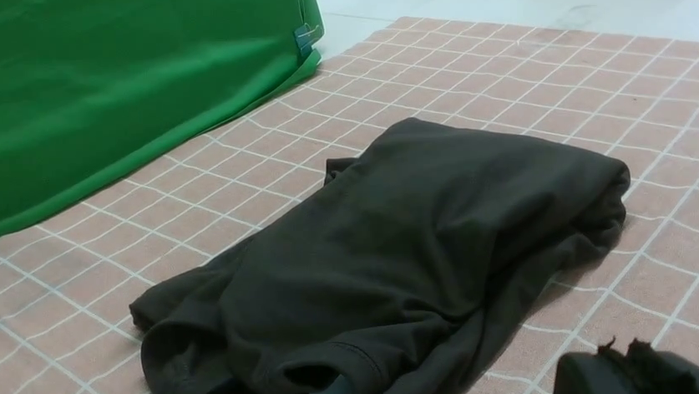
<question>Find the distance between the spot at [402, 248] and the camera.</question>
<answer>Estimated at 0.50m.</answer>
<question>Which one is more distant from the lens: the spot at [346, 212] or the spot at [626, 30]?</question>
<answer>The spot at [626, 30] is farther.</answer>
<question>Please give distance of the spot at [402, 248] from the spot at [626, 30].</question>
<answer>Roughly 0.47m in a straight line.</answer>
